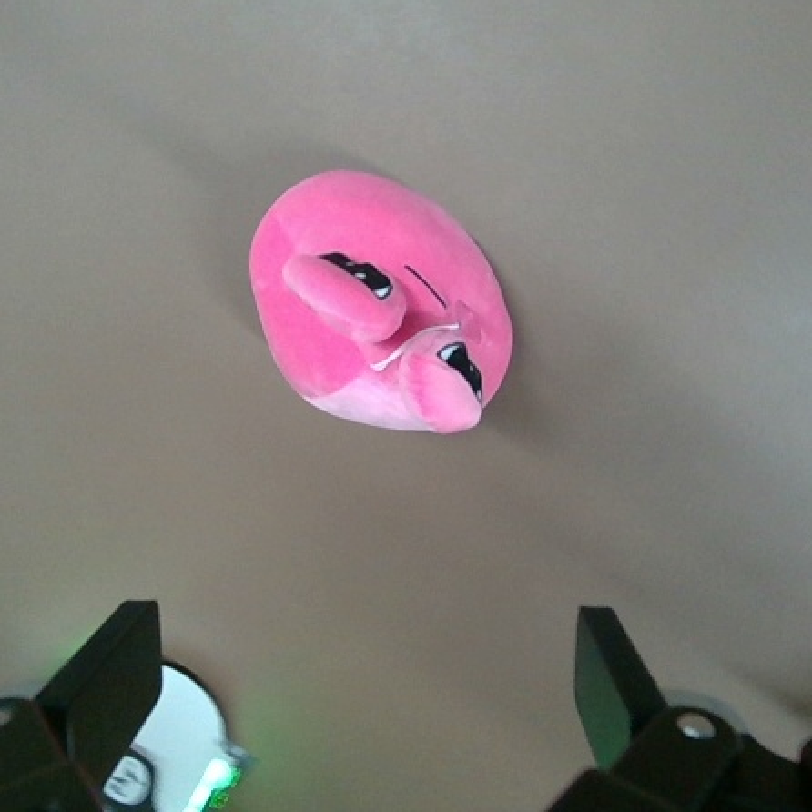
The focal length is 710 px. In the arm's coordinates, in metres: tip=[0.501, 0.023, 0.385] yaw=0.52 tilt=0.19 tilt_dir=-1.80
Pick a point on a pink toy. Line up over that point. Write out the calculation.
Pink toy: at (377, 294)
Spot straight below the gripper: (443, 420)
Error right in the image ≈ -0.031 m
Error up in the image ≈ 0.063 m
Image right, in the arm's axes = (cos(yaw), sin(yaw)) = (cos(0.52), sin(0.52)) = (0.868, 0.497)
Image up, in the arm's axes = (-sin(yaw), cos(yaw)) = (-0.497, 0.868)
Move = error right × image right + error up × image up = -0.031 × (0.868, 0.497) + 0.063 × (-0.497, 0.868) = (-0.058, 0.039) m
Target = tip + move = (0.501, 0.023) + (-0.058, 0.039) = (0.443, 0.062) m
Distance to move = √((-0.058)² + 0.039²) = 0.070 m
Already lined up (within 0.02 m)? 0.070 ≥ 0.02, so no
